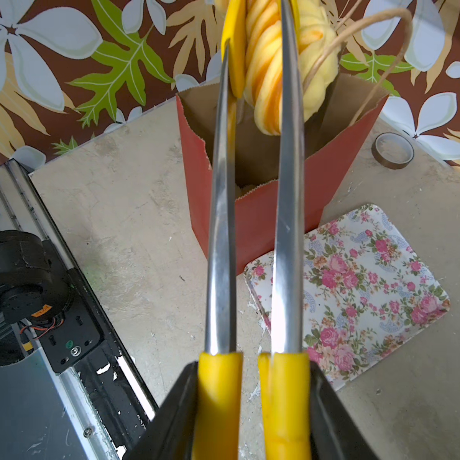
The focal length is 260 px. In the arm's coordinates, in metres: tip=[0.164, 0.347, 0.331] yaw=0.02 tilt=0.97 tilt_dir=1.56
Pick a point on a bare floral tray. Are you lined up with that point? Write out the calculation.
Bare floral tray: at (359, 286)
Going straight down, the gripper lands at: (249, 376)
Offset right in the picture ≈ 0.205 m
Offset up in the picture ≈ 0.135 m
Picture right, in the arm's axes = (cos(yaw), sin(yaw)) = (cos(0.02), sin(0.02)) = (1.000, 0.020)
Picture up, in the arm's axes = (-sin(yaw), cos(yaw)) = (-0.020, 1.000)
Move = offset right * picture right + offset up * picture up = 0.205 * (1.000, 0.020) + 0.135 * (-0.020, 1.000) = (0.202, 0.139) m
New position = tip + move = (0.164, 0.347) + (0.202, 0.139) = (0.366, 0.486) m
Length of the move = sqrt(0.202^2 + 0.139^2) = 0.245 m
Lined up (within 0.02 m)? 0.245 >= 0.02, so no
